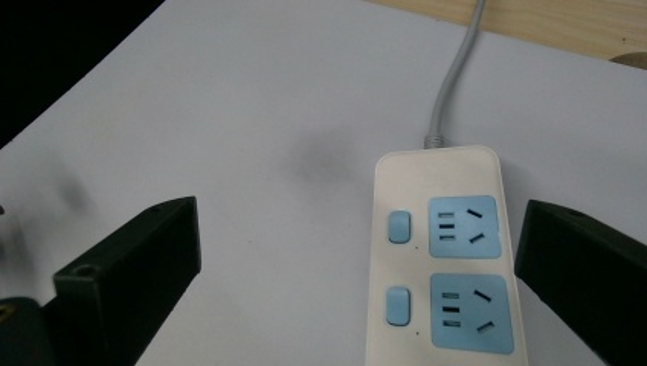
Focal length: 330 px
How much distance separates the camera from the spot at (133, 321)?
Approx. 6.5 cm
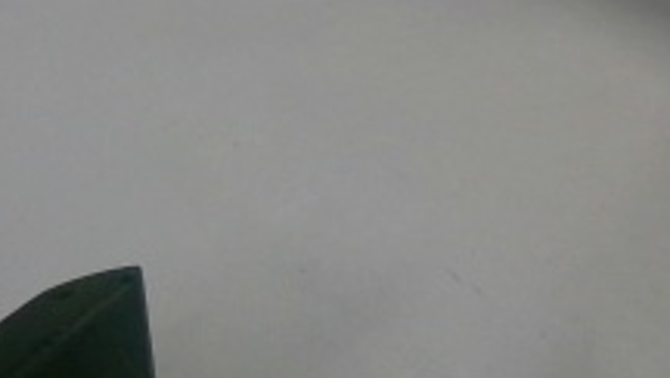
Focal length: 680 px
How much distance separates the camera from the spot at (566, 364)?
Approx. 17.1 cm
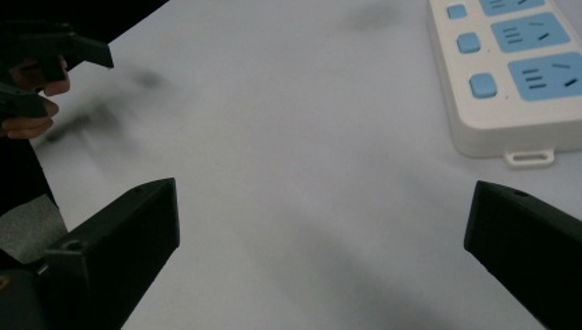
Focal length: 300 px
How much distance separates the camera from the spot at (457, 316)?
Approx. 13.9 cm
